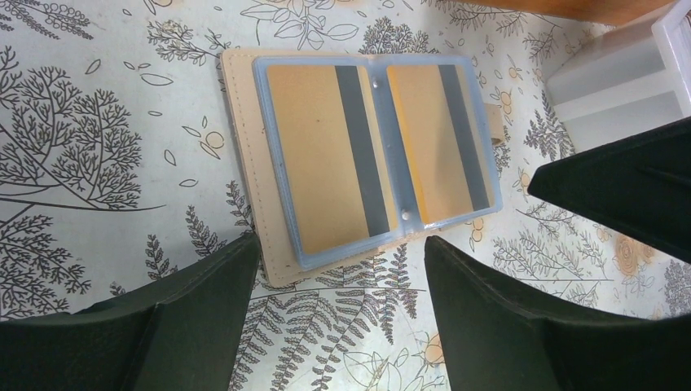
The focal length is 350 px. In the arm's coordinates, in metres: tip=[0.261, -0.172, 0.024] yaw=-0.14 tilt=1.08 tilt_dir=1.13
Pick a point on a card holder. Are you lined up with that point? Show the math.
Card holder: pixel (377, 133)
Going straight down, the gripper lands at: (328, 243)
Gap right in the picture ≈ 0.026 m
Gap up in the picture ≈ 0.055 m
Picture right, in the arm's axes = (cos(yaw), sin(yaw)) = (cos(-0.14), sin(-0.14)) = (0.990, -0.140)
Picture up, in the arm's axes = (-sin(yaw), cos(yaw)) = (0.140, 0.990)
Move = gap right × picture right + gap up × picture up = 0.026 × (0.990, -0.140) + 0.055 × (0.140, 0.990) = (0.033, 0.051) m
Target = tip + move = (0.261, -0.172) + (0.033, 0.051) = (0.294, -0.121) m
Distance to move = √(0.033² + 0.051²) = 0.061 m
Lined up (within 0.02 m)? 0.061 ≥ 0.02, so no
